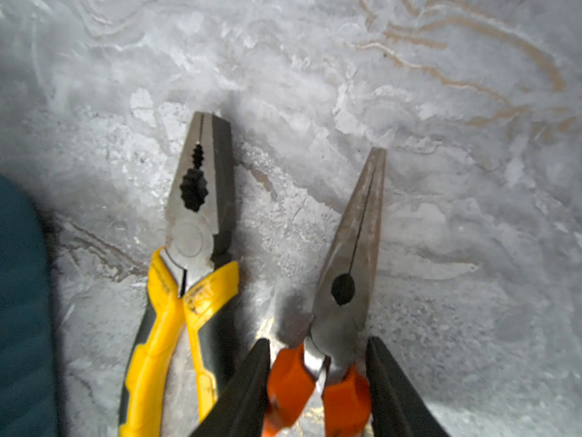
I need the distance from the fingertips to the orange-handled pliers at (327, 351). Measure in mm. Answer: Approx. 13 mm.
